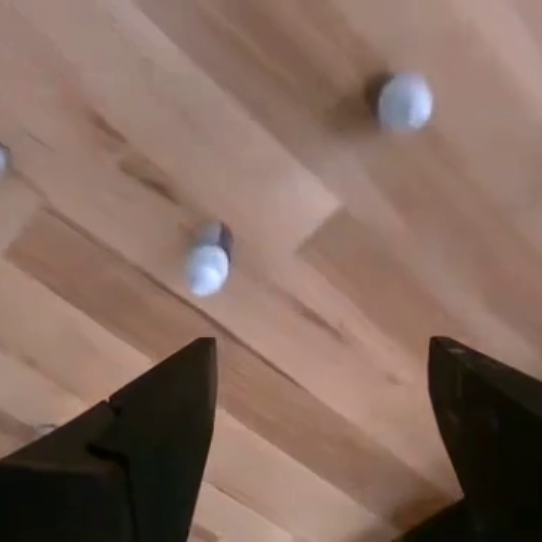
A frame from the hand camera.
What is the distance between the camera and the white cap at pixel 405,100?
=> 0.171 m
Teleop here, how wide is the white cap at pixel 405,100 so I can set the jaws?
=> 0.020 m
